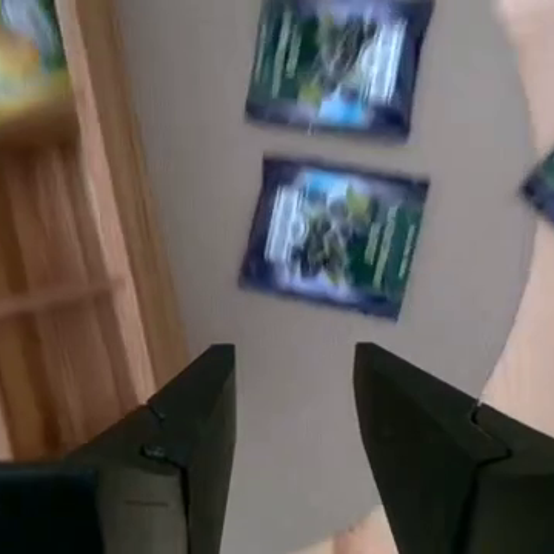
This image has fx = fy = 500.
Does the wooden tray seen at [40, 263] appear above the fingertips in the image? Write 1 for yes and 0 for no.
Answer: 1
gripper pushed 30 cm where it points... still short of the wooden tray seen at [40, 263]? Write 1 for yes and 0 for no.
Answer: 0
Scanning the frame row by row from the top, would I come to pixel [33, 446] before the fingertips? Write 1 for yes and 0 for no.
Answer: 0
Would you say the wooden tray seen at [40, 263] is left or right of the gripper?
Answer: left
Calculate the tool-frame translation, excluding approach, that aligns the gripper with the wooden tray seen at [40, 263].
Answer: left 11.5 cm, down 2.0 cm
